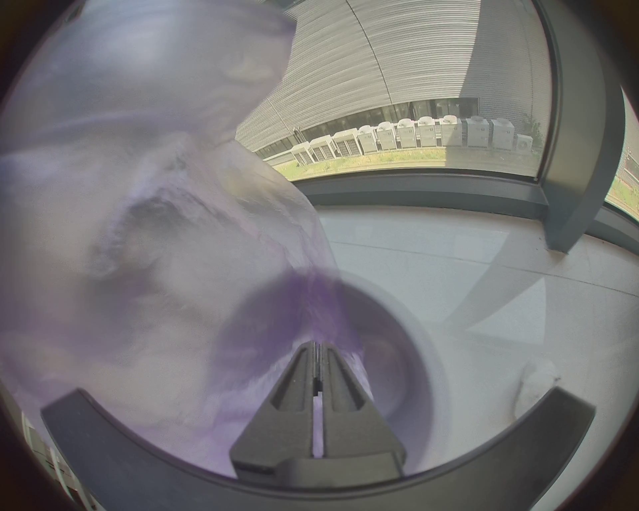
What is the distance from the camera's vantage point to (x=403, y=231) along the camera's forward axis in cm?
39.0

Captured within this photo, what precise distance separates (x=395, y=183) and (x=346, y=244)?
8.21 inches

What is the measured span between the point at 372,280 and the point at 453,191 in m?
0.28

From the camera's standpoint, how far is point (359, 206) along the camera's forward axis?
0.50 meters

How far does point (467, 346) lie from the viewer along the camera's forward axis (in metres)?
0.22

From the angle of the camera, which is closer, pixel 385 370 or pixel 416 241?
pixel 385 370

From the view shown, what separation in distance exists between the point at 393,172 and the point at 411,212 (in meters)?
0.13

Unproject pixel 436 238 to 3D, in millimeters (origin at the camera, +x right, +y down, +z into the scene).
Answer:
(267, -41, 341)

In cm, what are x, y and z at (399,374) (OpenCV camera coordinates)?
(14.2, 20.6, 24.9)

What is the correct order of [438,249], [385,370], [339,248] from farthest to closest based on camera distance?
[339,248] > [438,249] > [385,370]

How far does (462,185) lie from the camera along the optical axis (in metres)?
0.31

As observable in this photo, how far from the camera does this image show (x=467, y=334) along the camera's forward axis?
8.90 inches

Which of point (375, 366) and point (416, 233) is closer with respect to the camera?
point (375, 366)

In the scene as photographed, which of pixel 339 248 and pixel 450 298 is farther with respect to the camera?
pixel 339 248

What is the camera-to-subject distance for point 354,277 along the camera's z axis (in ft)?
1.29

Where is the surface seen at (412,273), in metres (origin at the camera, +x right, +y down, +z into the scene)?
(0.197, 0.037, 0.333)

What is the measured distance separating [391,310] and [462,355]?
15.7 centimetres

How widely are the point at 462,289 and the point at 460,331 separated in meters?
0.08

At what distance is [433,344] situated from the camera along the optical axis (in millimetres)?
250

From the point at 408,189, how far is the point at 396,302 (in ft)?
0.88

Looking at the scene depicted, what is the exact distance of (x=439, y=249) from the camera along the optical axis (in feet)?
1.07

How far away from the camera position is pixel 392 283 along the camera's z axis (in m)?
0.34

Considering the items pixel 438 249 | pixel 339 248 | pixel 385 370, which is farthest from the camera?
pixel 339 248
